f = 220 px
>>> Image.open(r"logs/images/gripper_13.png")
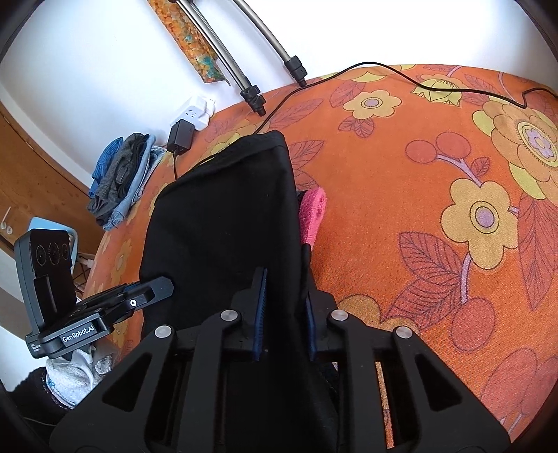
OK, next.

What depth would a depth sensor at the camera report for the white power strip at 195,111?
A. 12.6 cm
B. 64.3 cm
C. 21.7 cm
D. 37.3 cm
D

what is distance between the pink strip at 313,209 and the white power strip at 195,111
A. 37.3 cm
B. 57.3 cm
A

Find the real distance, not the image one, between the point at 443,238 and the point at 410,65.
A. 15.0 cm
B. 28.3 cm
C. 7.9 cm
B

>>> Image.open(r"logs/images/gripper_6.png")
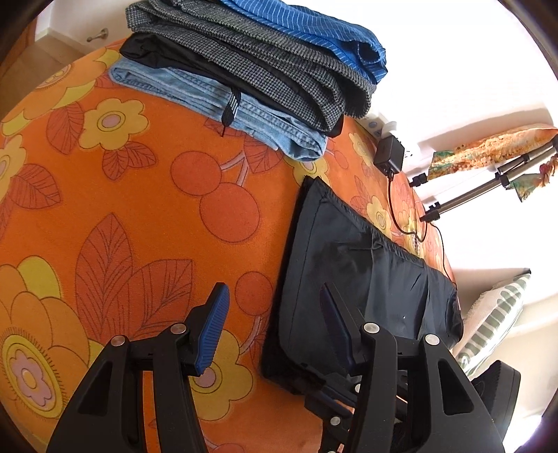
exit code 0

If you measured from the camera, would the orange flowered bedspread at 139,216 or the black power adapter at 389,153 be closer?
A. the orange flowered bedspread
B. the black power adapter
A

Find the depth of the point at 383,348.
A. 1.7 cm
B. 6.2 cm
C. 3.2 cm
B

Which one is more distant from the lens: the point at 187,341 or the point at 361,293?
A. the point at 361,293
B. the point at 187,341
A

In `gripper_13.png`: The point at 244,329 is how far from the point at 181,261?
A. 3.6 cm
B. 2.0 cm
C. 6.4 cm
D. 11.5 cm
D

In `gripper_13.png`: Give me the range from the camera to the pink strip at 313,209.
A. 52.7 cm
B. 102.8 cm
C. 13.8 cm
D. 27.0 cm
C

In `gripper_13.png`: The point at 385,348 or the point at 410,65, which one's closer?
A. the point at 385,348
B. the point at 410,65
A

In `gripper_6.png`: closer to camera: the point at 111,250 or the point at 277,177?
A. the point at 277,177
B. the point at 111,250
B

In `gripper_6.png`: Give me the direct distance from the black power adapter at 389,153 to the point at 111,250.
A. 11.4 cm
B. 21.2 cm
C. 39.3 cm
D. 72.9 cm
C

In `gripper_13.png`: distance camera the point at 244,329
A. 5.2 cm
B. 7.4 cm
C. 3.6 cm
B

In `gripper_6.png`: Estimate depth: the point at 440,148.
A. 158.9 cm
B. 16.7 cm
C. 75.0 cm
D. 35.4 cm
D

